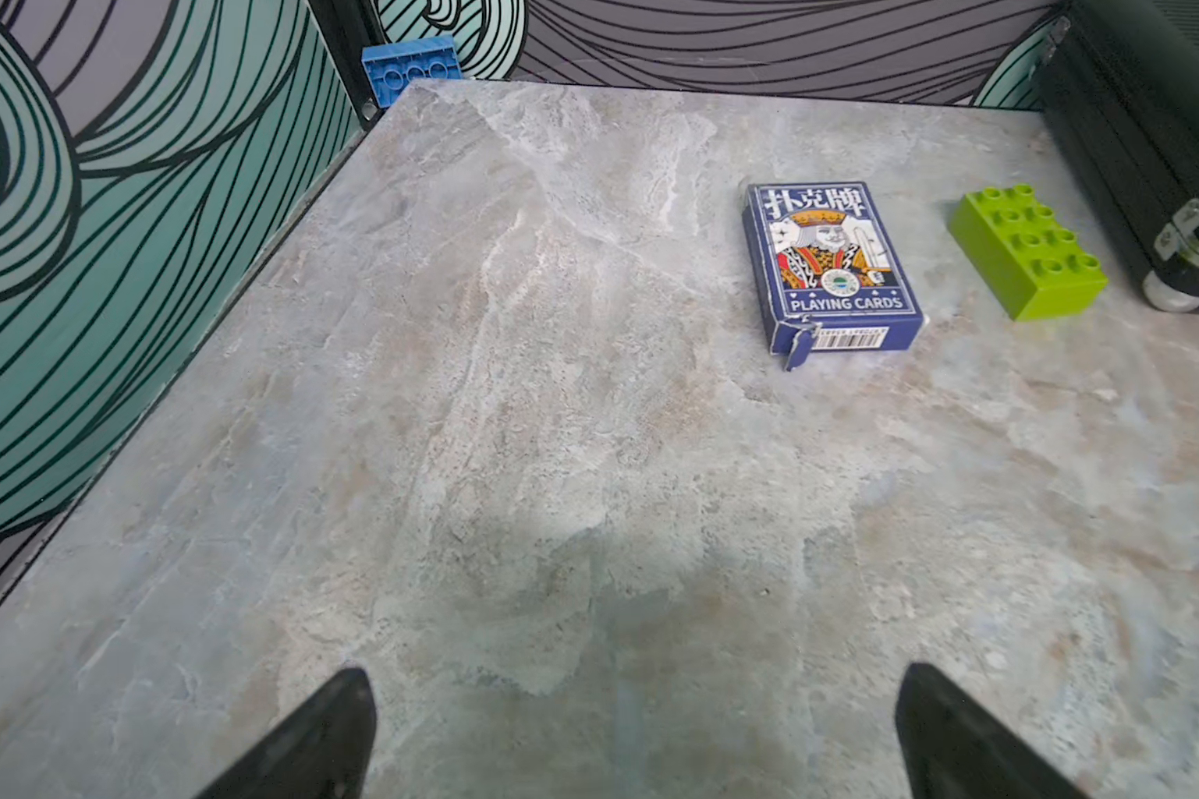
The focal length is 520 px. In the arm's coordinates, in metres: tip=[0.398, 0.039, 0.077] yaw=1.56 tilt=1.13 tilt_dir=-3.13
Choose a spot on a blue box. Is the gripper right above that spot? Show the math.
Blue box: at (838, 302)
Going straight down, the gripper lands at: (644, 730)
Gap right in the picture ≈ 0.085 m
Gap up in the picture ≈ 0.143 m
Picture right, in the arm's axes = (cos(yaw), sin(yaw)) = (cos(1.56), sin(1.56)) = (0.011, 1.000)
Picture up, in the arm's axes = (-sin(yaw), cos(yaw)) = (-1.000, 0.011)
Move = gap right · picture right + gap up · picture up = 0.085 · (0.011, 1.000) + 0.143 · (-1.000, 0.011) = (-0.142, 0.087) m
Goal = tip + move = (0.398, 0.039) + (-0.142, 0.087) = (0.256, 0.126) m
Distance to move = √((-0.142)² + 0.087²) = 0.167 m
Lined up (within 0.02 m)? 0.167 ≥ 0.02, so no
